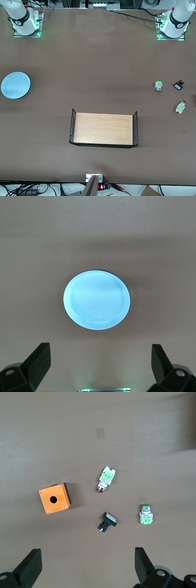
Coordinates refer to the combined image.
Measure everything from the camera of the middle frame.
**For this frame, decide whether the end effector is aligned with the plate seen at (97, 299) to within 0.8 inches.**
No

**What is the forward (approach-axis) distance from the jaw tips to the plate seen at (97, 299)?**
13.3 inches

